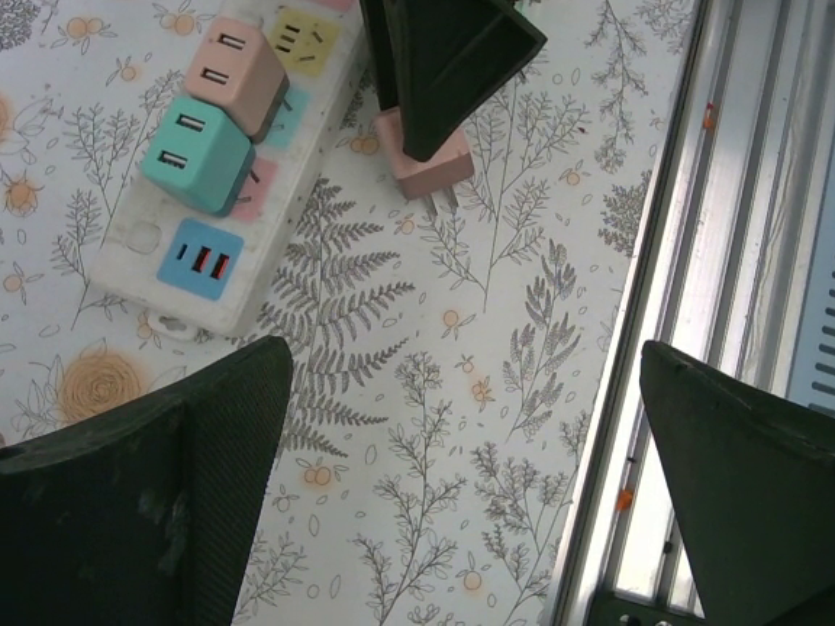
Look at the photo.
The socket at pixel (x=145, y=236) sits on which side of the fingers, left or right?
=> left
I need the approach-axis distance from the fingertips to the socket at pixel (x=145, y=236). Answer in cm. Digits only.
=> 11.3
